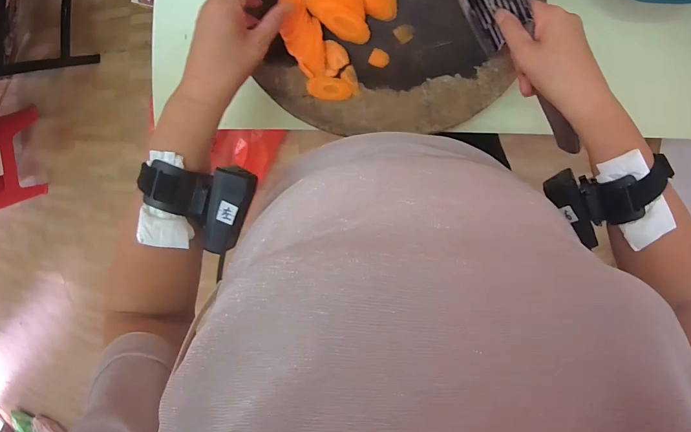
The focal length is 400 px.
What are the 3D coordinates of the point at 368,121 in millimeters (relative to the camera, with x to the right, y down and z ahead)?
(22, -95, 395)

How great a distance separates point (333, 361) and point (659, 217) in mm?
256

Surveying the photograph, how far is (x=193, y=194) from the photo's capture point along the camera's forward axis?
11.94 inches

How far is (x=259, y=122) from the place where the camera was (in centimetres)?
45.2

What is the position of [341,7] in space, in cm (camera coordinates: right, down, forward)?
(-1.0, -19.2, 33.8)

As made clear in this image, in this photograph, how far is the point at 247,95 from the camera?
17.21 inches

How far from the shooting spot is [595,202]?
0.282m

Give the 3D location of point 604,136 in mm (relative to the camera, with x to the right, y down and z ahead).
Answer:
(189, -54, 244)

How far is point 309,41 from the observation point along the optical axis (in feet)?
1.165

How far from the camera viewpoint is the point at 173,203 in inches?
11.46

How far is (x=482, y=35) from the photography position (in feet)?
1.135

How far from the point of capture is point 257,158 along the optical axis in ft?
3.434

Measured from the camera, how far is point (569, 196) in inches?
11.49
